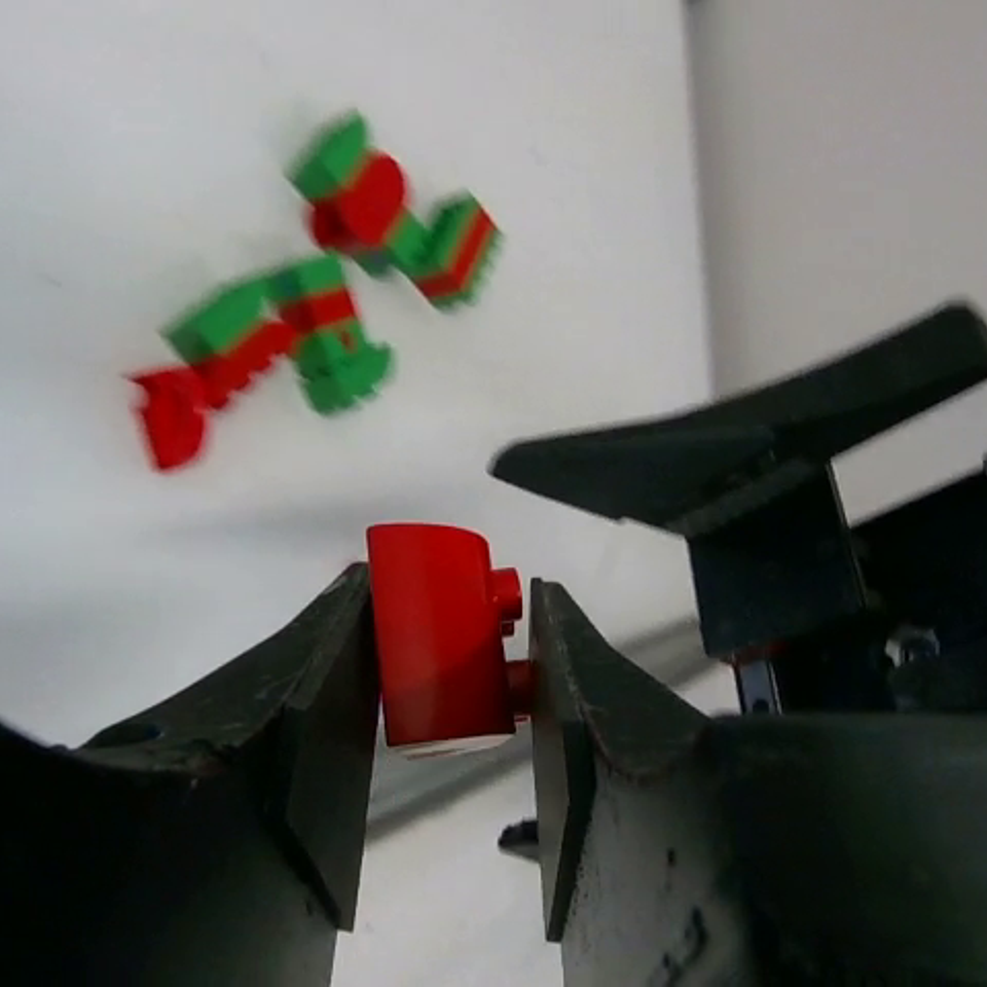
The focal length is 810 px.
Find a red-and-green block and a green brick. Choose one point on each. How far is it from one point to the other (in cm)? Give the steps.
Red-and-green block: pixel (463, 237), depth ~ 51.9 cm
Green brick: pixel (332, 159), depth ~ 44.0 cm
Difference in the image plane ~ 7.2 cm
Depth difference = 51.9 - 44.0 = 7.9 cm
Distance = sqrt(difference in the image plane**2 + depth difference**2) = sqrt(7.2**2 + 7.9**2) = 10.7 cm
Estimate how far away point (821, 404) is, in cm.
19.7
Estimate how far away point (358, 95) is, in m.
0.497
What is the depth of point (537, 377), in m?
0.625
